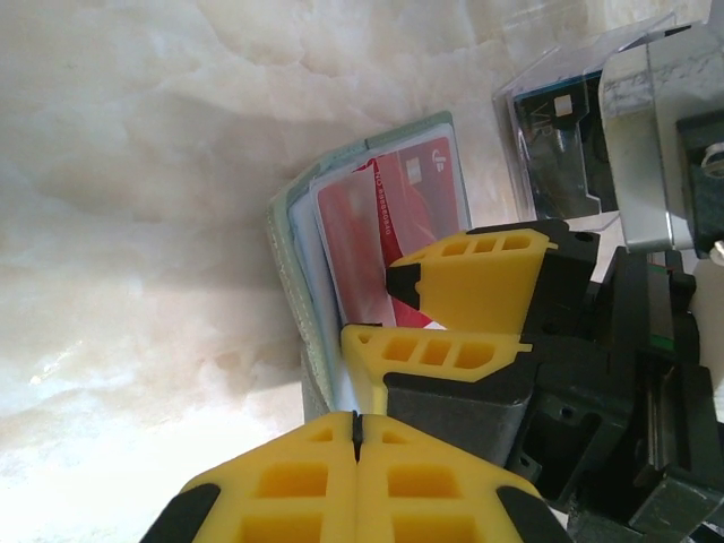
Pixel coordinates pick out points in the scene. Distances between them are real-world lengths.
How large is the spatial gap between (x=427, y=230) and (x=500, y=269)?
0.052m

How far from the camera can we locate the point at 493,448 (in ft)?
0.369

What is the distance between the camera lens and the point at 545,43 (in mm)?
298

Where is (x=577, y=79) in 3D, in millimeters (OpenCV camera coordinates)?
(124, -108, 244)

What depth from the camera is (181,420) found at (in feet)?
0.522

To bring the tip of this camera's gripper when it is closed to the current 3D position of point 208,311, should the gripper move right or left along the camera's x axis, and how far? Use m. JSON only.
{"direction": "left", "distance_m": 0.054}

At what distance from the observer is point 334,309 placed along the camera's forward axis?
0.514ft

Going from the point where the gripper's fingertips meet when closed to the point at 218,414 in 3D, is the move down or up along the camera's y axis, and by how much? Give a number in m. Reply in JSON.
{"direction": "down", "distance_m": 0.019}

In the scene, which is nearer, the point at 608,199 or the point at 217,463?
the point at 217,463

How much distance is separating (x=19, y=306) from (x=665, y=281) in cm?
18.7

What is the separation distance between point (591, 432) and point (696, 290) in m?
0.061

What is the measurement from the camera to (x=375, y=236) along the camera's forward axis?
0.597 feet

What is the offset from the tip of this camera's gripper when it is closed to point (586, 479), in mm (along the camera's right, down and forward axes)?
(57, 17, 16)

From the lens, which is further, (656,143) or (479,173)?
(479,173)

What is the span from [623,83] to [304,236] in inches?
3.62

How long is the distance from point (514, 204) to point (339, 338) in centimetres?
19.0

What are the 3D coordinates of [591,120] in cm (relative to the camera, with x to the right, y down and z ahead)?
(13.5, -8.9, 25.2)

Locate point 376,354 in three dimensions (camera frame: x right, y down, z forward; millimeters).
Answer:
(6, 24, 133)

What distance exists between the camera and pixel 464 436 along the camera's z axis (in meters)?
0.115

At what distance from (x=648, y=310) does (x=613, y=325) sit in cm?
1.3

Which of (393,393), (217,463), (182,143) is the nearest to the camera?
(393,393)

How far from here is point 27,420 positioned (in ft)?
0.419

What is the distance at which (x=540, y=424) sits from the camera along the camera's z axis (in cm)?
11.1

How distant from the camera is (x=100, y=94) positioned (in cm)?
13.0

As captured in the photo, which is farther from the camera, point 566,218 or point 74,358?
point 566,218

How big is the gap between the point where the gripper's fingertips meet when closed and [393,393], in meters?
0.028

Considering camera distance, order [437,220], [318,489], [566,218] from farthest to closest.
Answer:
[566,218]
[437,220]
[318,489]
